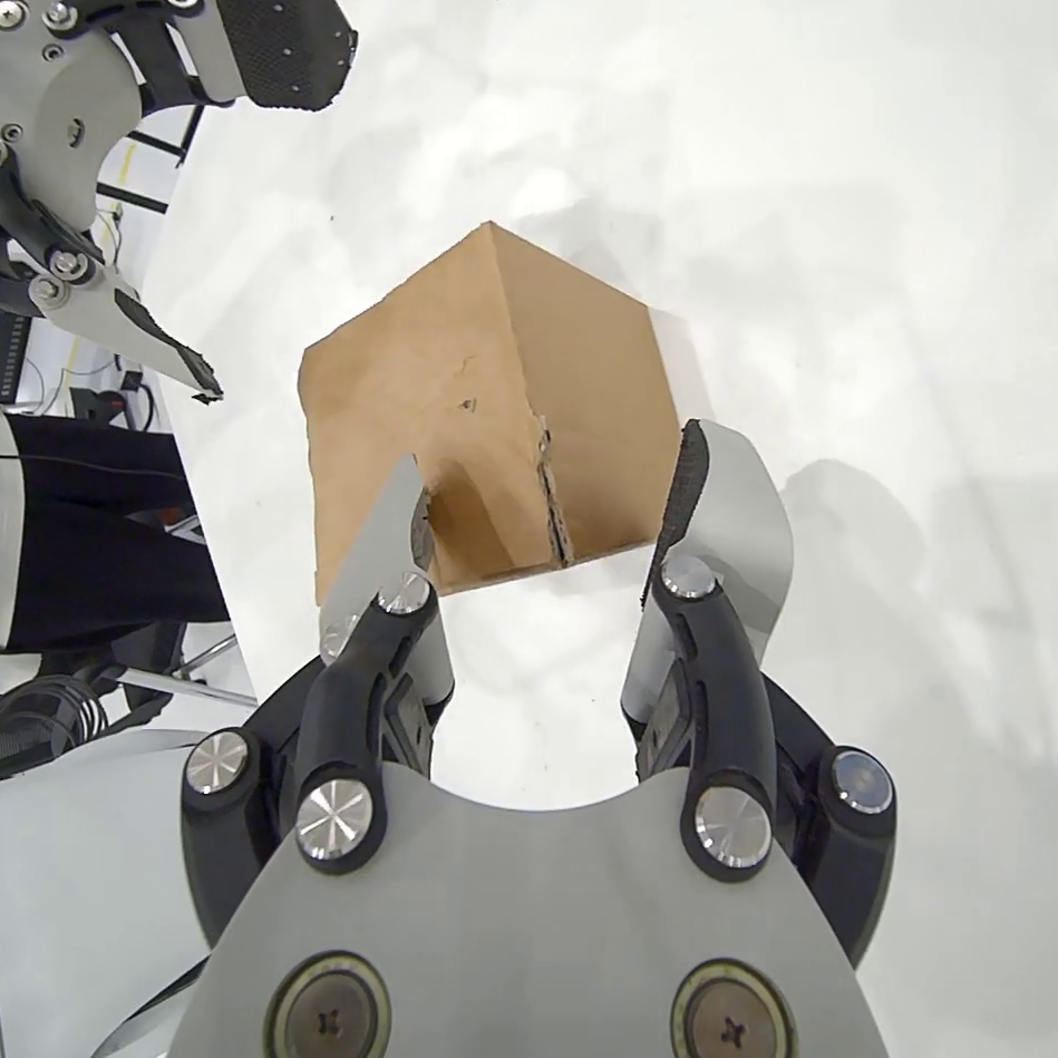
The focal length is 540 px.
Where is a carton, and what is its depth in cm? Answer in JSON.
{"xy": [477, 405], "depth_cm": 12.0}
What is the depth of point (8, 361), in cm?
235.9
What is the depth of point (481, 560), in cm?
11.5
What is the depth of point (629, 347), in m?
0.163
